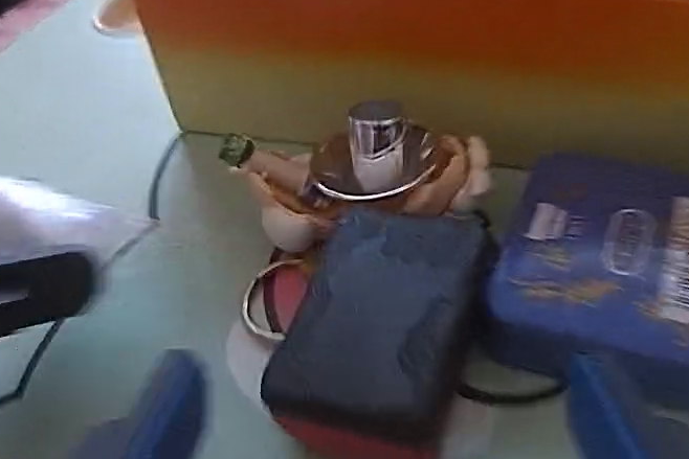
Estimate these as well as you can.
Prompt: Along the viewing direction, how far away is the orange box seen at (267, 48)?
A: 7.8 inches B: 4.0 inches C: 15.3 inches
Response: A

Prompt: Could you tell me the width of the black case seen at (372, 356)?
A: 2.8 inches B: 5.3 inches C: 1.5 inches D: 10.1 inches
Response: C

Prompt: Tell me the distance from the viewpoint to the black case seen at (372, 356).
A: 15.5 inches B: 26.9 inches C: 5.1 inches D: 8.9 inches
Response: C

